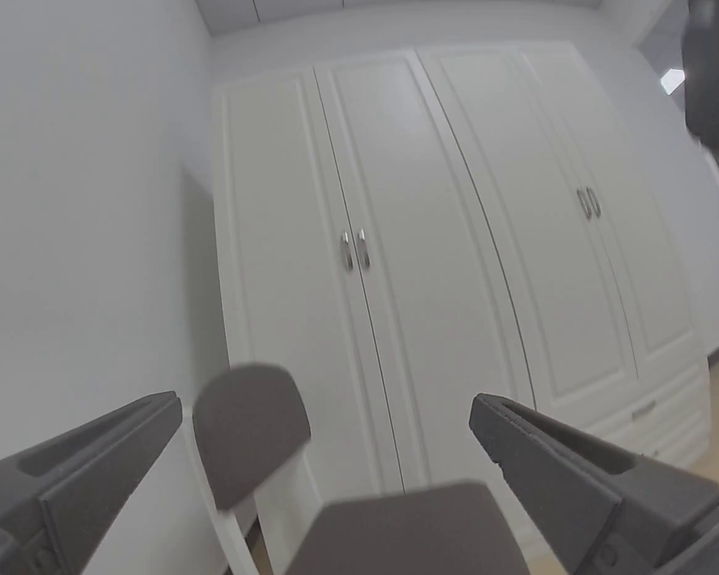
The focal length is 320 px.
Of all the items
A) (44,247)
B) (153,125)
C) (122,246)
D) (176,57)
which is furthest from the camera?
(176,57)

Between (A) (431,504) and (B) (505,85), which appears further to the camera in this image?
(B) (505,85)

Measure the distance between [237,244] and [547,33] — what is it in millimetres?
2589

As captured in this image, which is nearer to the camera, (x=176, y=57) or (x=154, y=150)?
(x=154, y=150)

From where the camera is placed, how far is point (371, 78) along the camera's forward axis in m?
0.979

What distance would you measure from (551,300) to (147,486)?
1180 millimetres

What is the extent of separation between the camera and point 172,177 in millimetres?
1057

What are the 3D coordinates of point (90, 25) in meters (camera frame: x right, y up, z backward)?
(-0.760, 0.729, -0.530)

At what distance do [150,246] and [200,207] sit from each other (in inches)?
19.71

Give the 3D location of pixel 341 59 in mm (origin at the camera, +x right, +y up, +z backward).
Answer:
(-50, 814, -979)

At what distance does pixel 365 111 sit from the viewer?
95.6cm

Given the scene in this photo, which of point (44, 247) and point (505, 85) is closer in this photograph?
point (44, 247)

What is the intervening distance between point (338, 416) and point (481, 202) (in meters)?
0.724

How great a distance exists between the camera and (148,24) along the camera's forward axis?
0.859 metres

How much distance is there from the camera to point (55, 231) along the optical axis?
487 millimetres

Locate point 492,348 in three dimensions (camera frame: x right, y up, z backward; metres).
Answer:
(0.360, -0.171, -0.853)

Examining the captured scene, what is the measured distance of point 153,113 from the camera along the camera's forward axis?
3.063 feet

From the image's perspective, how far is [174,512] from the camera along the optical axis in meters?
0.696

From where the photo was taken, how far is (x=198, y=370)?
1038 mm

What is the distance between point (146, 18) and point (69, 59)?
639 mm

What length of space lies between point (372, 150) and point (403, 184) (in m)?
0.147

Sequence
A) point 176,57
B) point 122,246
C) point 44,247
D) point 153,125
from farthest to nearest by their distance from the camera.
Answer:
point 176,57
point 153,125
point 122,246
point 44,247

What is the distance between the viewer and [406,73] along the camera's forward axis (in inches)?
38.80
